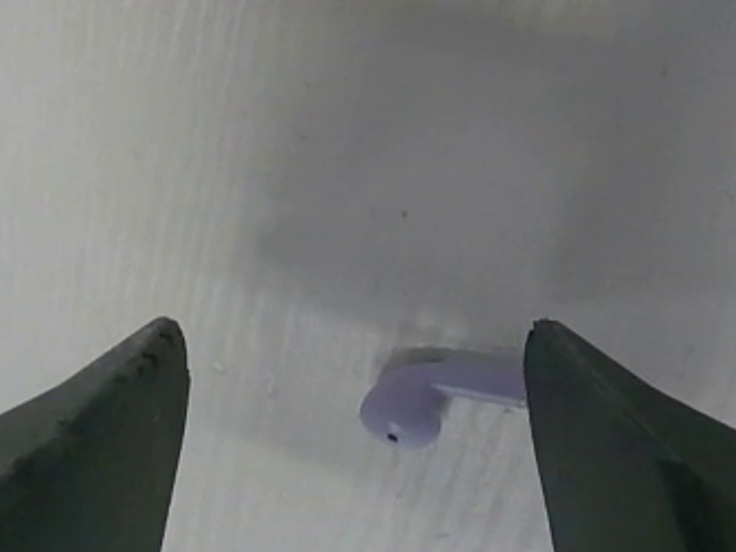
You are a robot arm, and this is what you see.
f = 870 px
[INFO] lens-to-spot at pixel x=494, y=63 distance: 15 centimeters
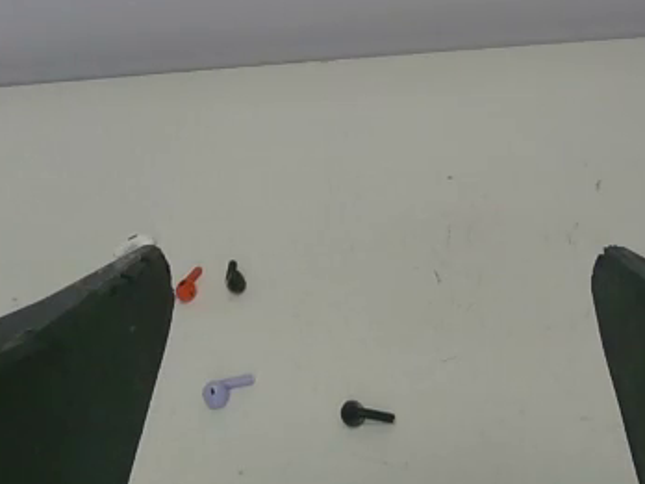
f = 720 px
[INFO] lens-to-spot at pixel x=160, y=382 distance: 50 centimeters
